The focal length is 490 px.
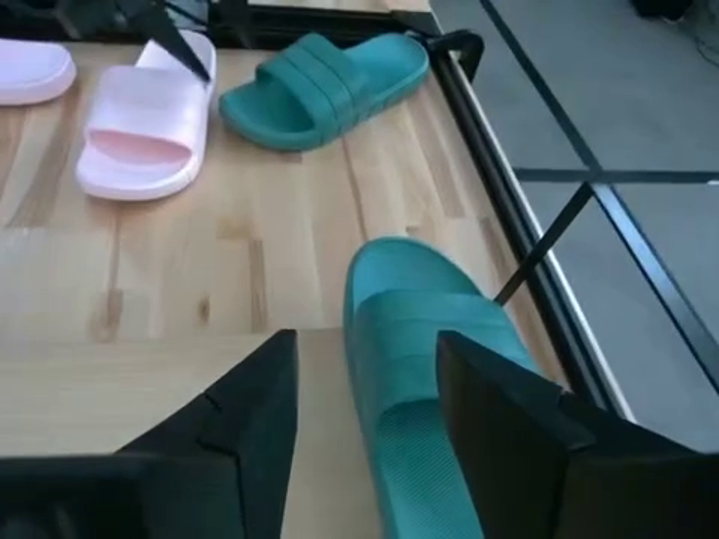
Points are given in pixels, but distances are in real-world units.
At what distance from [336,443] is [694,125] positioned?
256.3 centimetres

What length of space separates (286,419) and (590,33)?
308.0 cm

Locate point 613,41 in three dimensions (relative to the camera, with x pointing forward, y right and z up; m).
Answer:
(2.608, 1.321, 1.193)

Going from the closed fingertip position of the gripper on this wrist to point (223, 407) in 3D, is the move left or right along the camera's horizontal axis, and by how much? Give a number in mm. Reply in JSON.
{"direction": "left", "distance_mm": 24}

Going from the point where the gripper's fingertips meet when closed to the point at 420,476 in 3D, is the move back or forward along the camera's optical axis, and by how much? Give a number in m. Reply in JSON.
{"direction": "forward", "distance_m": 0.143}

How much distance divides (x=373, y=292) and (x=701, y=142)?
7.906 feet

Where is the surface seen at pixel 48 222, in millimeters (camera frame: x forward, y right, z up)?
(388, -257, 39)

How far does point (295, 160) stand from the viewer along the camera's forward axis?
0.482m

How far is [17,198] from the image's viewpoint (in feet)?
1.300

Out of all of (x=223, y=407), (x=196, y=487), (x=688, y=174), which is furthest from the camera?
(x=688, y=174)

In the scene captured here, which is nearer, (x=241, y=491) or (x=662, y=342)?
(x=241, y=491)

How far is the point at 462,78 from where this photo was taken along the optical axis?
23.71 inches

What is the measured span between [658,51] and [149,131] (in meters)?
2.987

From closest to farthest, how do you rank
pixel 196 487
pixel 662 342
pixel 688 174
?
pixel 196 487 → pixel 662 342 → pixel 688 174

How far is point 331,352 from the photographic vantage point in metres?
0.315

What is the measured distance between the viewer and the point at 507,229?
0.470 metres

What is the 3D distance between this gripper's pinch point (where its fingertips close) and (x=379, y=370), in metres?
0.150

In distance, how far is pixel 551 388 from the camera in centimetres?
7.7

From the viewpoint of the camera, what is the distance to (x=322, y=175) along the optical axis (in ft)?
1.563

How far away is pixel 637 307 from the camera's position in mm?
1557

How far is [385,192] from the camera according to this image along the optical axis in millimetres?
477

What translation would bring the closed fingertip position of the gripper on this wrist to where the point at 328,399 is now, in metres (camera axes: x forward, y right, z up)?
(0.186, -0.023, -0.060)

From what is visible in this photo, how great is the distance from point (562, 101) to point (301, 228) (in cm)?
210.1

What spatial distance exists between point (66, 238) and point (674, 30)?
11.152 ft

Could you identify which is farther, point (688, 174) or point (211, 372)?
point (688, 174)

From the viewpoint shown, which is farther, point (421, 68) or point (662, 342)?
point (662, 342)

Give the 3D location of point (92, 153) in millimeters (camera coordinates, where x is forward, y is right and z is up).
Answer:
(404, -229, 99)
